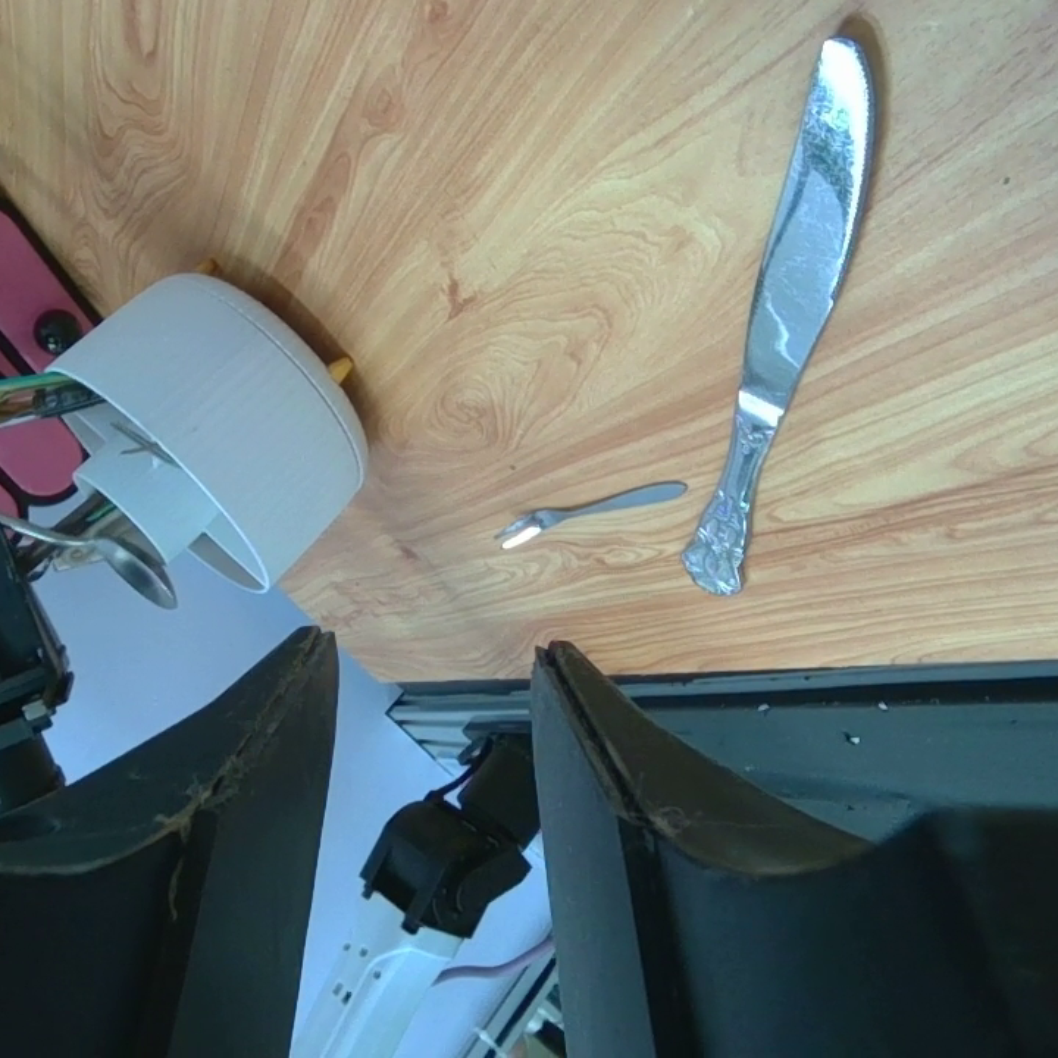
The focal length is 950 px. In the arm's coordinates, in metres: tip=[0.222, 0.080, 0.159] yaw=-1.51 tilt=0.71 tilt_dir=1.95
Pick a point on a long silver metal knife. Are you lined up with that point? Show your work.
Long silver metal knife: at (822, 200)
Going straight down, the gripper lands at: (860, 141)
Error right in the picture ≈ -0.002 m
Error up in the picture ≈ -0.018 m
Picture right, in the arm's axes = (cos(yaw), sin(yaw)) = (cos(-1.51), sin(-1.51)) = (0.061, -0.998)
Picture up, in the arm's axes = (-sin(yaw), cos(yaw)) = (0.998, 0.061)
Move = error right * picture right + error up * picture up = -0.002 * (0.061, -0.998) + (-0.018) * (0.998, 0.061) = (-0.018, 0.001) m
Target = tip + move = (0.222, 0.080) + (-0.018, 0.001) = (0.204, 0.081) m
Distance to move = sqrt((-0.018)^2 + 0.001^2) = 0.018 m
Lined up (within 0.02 m)? 0.018 < 0.02, so yes
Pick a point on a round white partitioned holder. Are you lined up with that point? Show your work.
Round white partitioned holder: at (221, 438)
Going straight down, the gripper lands at: (860, 141)
Error right in the picture ≈ -0.177 m
Error up in the picture ≈ -0.199 m
Picture right, in the arm's axes = (cos(yaw), sin(yaw)) = (cos(-1.51), sin(-1.51)) = (0.061, -0.998)
Picture up, in the arm's axes = (-sin(yaw), cos(yaw)) = (0.998, 0.061)
Move = error right * picture right + error up * picture up = -0.177 * (0.061, -0.998) + (-0.199) * (0.998, 0.061) = (-0.209, 0.165) m
Target = tip + move = (0.222, 0.080) + (-0.209, 0.165) = (0.013, 0.245) m
Distance to move = sqrt((-0.209)^2 + 0.165^2) = 0.266 m
Lined up (within 0.02 m)? 0.266 >= 0.02, so no
